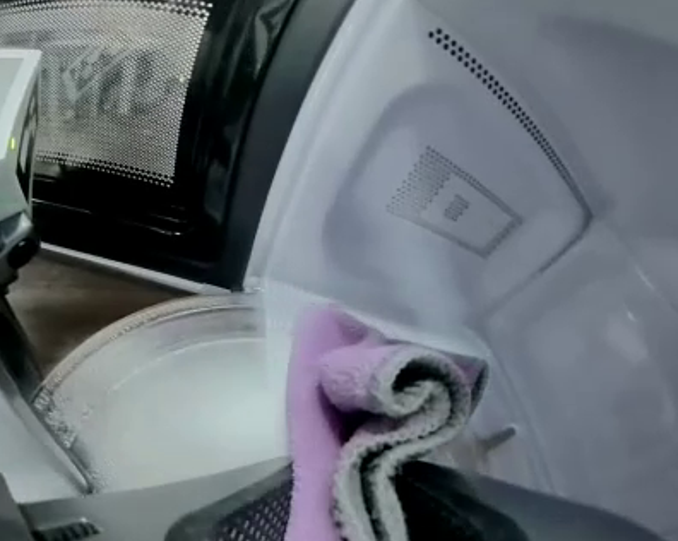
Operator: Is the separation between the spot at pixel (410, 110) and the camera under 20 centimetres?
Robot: yes
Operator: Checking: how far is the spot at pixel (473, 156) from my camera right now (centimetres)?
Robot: 16.7 centimetres
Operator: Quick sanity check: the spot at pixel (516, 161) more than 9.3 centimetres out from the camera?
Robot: yes
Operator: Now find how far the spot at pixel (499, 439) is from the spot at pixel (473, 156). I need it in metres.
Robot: 0.224 metres
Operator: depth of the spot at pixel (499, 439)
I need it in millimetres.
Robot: 164 millimetres
